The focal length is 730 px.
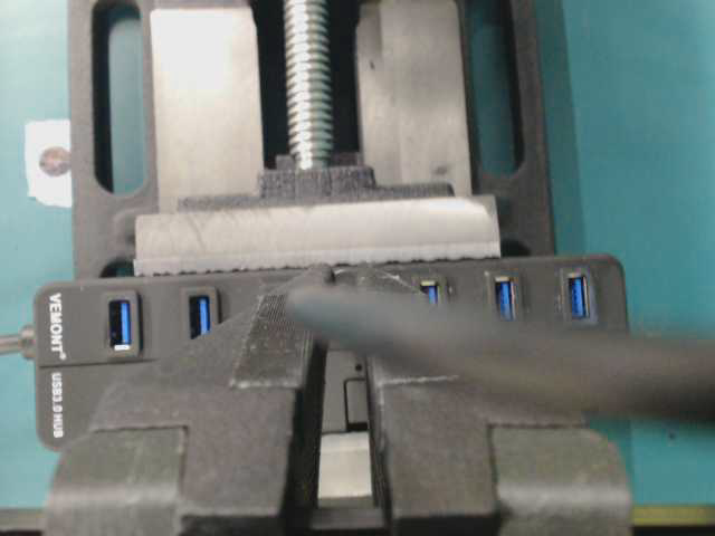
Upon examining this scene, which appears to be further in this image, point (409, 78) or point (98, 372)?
point (409, 78)

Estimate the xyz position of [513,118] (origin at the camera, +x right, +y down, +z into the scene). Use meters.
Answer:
(0.058, -0.057, 0.262)

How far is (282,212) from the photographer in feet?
0.65

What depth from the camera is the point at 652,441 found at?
0.845ft

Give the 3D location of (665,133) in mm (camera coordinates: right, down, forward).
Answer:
(114, -52, 265)

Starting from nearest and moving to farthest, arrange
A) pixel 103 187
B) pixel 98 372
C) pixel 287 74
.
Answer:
pixel 98 372 → pixel 287 74 → pixel 103 187

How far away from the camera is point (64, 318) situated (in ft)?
0.63

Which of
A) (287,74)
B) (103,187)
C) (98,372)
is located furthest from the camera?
(103,187)

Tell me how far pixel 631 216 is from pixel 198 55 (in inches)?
6.31

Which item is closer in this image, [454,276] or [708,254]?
[454,276]

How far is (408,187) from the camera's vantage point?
20.8 cm

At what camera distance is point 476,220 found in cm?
20.2

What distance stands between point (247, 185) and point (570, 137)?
0.394 ft

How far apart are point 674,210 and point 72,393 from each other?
211 millimetres

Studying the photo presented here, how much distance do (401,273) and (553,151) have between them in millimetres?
98

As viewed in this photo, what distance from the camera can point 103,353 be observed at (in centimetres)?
19.1

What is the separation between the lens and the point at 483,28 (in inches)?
10.41

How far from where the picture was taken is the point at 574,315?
20.2 cm

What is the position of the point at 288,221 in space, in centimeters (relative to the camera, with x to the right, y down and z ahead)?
(-1.8, -1.5, 19.9)

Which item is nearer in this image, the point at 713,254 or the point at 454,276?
the point at 454,276

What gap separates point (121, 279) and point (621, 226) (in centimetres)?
17.4

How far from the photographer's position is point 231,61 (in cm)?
22.6

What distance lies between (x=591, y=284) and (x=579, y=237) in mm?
63
